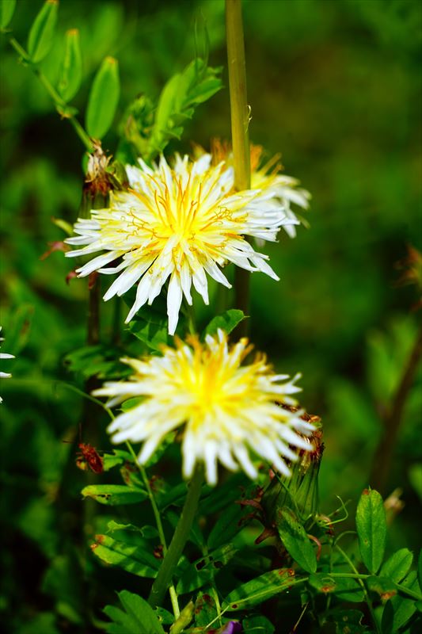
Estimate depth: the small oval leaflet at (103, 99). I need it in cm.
23.0
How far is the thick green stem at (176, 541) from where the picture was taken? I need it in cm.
17.5
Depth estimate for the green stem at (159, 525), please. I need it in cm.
19.0
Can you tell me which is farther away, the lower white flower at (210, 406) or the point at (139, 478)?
point at (139, 478)
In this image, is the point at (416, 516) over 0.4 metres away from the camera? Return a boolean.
False
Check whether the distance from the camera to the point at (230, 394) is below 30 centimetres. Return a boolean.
True
